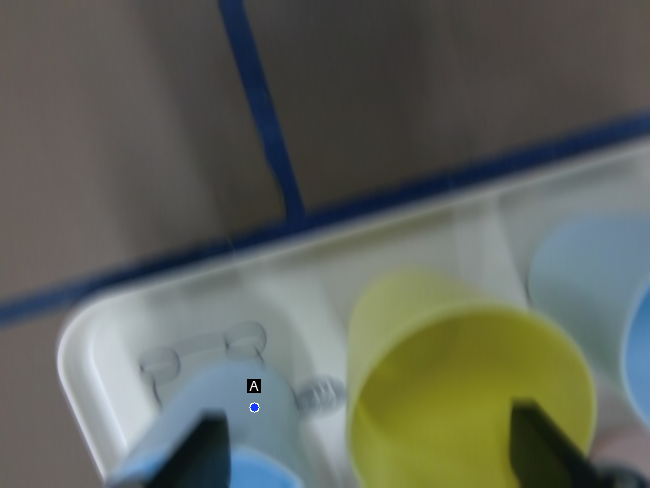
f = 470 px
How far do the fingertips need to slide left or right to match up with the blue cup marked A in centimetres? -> left: 3.9 cm
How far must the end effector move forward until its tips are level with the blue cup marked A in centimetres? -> roughly 1.2 cm
